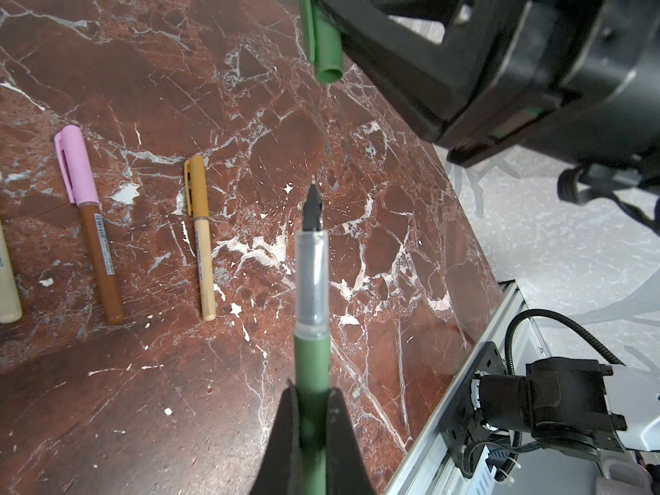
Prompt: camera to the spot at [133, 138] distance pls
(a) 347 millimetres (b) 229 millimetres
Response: (b) 229 millimetres

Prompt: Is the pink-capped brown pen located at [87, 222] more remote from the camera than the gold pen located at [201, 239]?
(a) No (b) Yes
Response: (a) No

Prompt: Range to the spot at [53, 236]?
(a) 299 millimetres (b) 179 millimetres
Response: (b) 179 millimetres

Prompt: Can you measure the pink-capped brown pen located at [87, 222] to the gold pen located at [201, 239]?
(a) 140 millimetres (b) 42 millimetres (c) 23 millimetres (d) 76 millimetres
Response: (d) 76 millimetres

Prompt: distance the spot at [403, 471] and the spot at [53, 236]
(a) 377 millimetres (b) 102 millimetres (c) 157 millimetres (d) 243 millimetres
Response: (a) 377 millimetres

